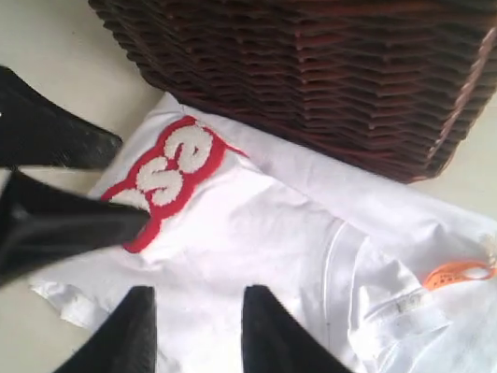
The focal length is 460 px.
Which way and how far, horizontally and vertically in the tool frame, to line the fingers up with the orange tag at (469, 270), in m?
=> Shift 0.195 metres to the right and 0.095 metres down.
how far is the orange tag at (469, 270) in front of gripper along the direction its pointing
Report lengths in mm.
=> 188 millimetres forward.
